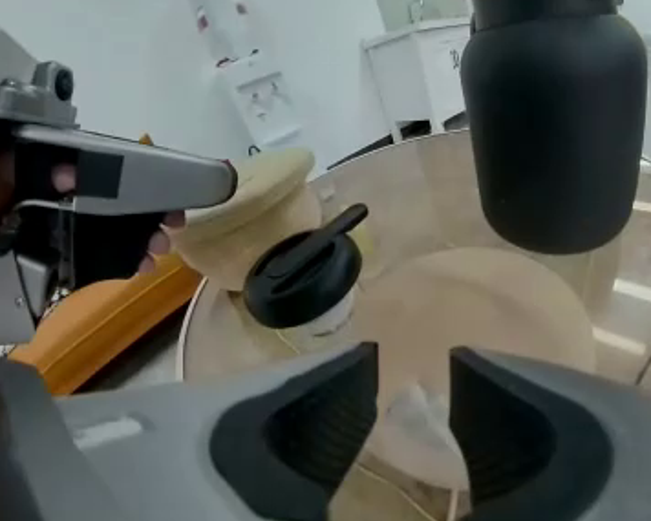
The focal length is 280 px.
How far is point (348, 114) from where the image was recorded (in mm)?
1740

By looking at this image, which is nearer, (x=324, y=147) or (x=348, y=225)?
(x=348, y=225)

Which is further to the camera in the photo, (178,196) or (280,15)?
(280,15)

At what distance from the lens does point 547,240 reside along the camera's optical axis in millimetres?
150

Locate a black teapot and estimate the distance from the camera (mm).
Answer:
(554, 106), 96 mm

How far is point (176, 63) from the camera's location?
45.65 inches

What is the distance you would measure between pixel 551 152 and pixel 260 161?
14.02 inches

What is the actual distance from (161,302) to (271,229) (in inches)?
35.22

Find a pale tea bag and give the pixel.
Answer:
(412,430)

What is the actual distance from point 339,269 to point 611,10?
0.780 feet

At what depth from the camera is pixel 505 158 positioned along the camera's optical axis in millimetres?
141

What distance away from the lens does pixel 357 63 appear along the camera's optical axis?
1.604 meters

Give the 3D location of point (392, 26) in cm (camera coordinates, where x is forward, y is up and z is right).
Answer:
(164.6, 182.3, 41.3)

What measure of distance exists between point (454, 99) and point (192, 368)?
6.548 ft

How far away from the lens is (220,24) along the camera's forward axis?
3.427 feet

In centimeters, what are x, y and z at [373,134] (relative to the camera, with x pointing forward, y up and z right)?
(189.8, 93.8, 32.9)

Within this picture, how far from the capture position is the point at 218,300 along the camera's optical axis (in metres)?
0.377

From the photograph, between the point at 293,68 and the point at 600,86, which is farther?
the point at 293,68

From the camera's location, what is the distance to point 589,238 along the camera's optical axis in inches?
5.21
